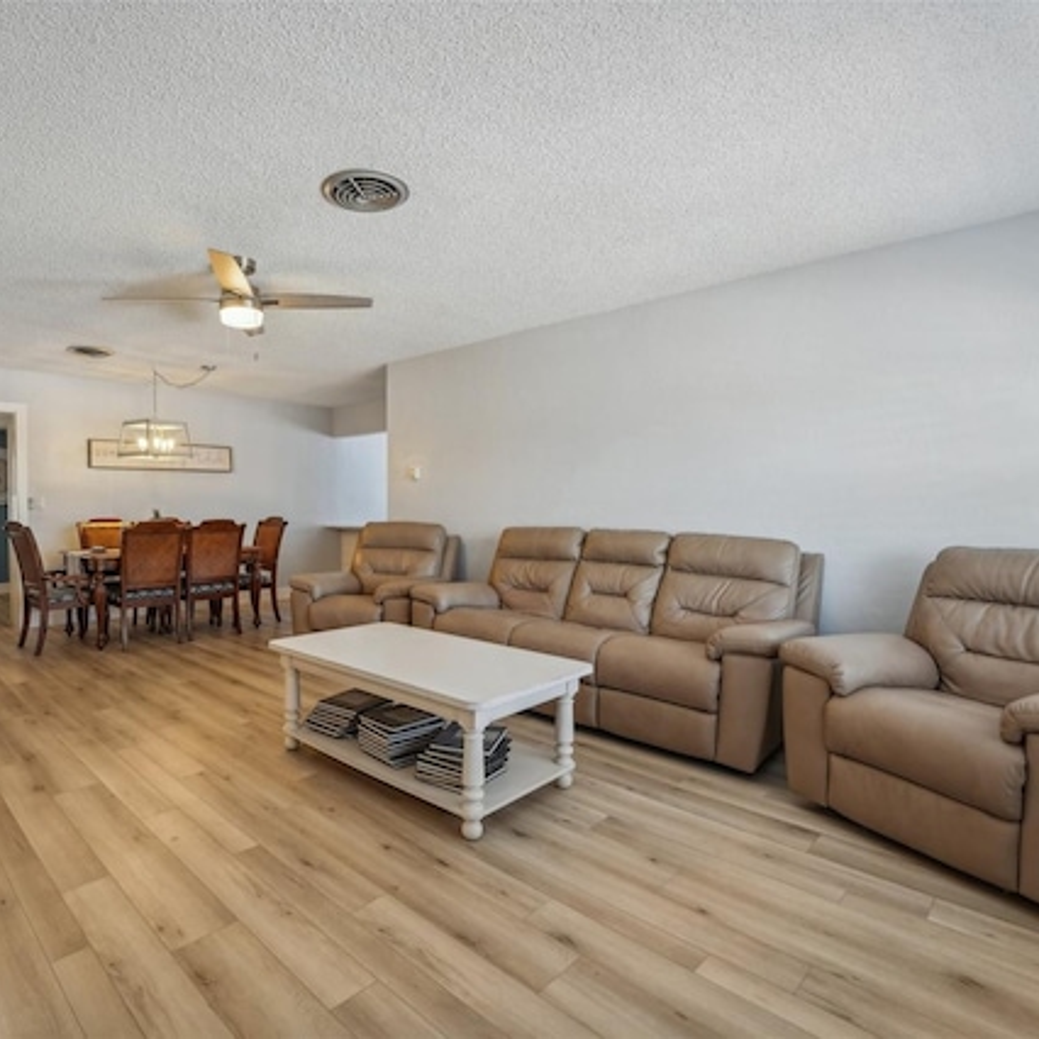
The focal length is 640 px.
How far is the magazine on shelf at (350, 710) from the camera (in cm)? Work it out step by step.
Edge pixels: (305, 723), (387, 700)
True span ≈ 36.6 cm
Span in pixels = √((387 - 305)² + (723 - 700)²) = 85 px
Distance from the camera = focal length × true span / span in pixels = 640 × 36.6 / 85 = 275.6 cm
